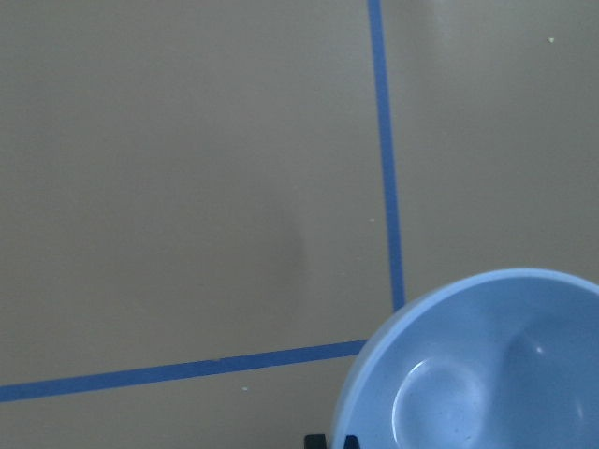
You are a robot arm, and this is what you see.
Tell me how far into the scene the spot at pixel (270, 373) sits, measured from the camera. A rough figure will do. Reply in plain English.

I'd estimate 12 inches.

How far from the camera would you say the spot at pixel (564, 420) is? A rough figure will do. Reply in plain English.

7 inches or so.

Quick one: the spot at pixel (514, 150) nearer the lens than the spot at pixel (214, 416)? (yes/no)

No.

Tell me the distance from the viewpoint to the spot at pixel (251, 416). A rough figure will do. Reply in plain English.

The camera is 12 inches from the spot at pixel (251, 416).

